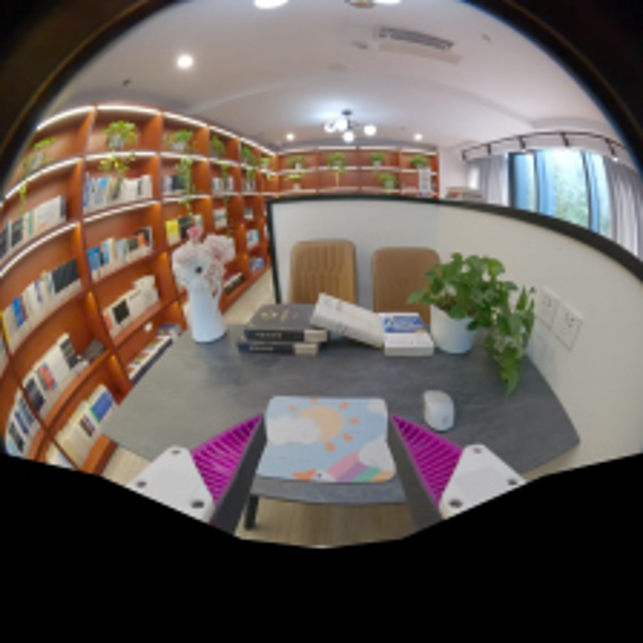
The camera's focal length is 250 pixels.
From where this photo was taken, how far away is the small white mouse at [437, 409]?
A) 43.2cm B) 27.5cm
A) 43.2cm

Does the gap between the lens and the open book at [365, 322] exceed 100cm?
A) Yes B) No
B) No

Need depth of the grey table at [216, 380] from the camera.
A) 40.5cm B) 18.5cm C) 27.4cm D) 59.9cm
D) 59.9cm

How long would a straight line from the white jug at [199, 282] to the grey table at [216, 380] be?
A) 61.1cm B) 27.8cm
B) 27.8cm

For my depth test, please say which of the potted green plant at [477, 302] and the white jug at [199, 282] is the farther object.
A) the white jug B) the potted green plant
A) the white jug

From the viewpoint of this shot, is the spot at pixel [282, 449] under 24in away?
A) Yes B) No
A) Yes

